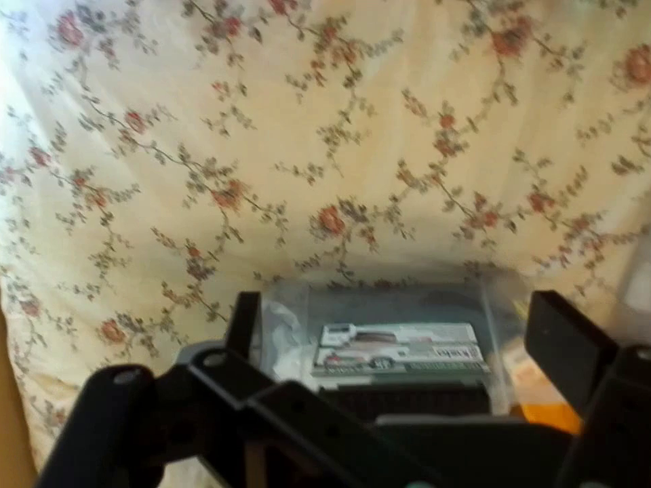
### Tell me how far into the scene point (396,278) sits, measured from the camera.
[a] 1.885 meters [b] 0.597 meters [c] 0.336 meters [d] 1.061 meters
[b]

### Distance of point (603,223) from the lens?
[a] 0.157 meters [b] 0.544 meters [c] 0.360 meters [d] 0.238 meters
[b]

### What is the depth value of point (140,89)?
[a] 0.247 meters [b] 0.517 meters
[b]

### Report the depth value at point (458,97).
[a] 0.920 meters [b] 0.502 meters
[b]

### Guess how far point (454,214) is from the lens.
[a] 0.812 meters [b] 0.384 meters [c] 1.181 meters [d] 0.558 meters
[d]

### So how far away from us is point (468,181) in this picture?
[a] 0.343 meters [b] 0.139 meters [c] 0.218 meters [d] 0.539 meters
[d]

